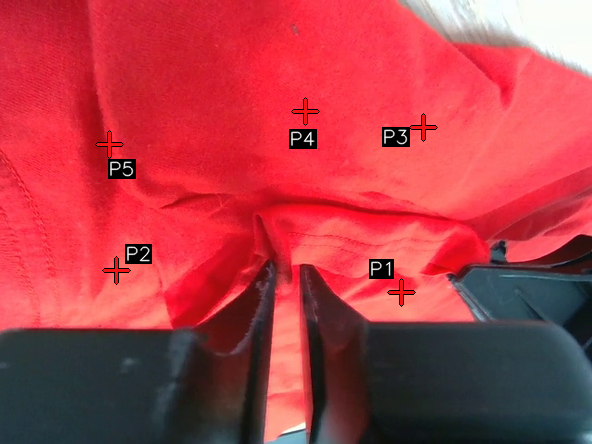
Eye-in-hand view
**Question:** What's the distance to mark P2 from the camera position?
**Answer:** 14.1 cm.

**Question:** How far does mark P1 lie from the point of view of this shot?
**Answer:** 22.8 cm.

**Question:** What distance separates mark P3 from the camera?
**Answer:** 12.7 cm.

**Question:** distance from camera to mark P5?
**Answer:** 9.8 cm.

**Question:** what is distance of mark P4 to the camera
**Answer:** 11.0 cm.

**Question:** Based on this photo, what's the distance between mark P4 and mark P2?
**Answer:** 9.5 cm.

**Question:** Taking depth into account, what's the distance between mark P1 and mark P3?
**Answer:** 12.9 cm.

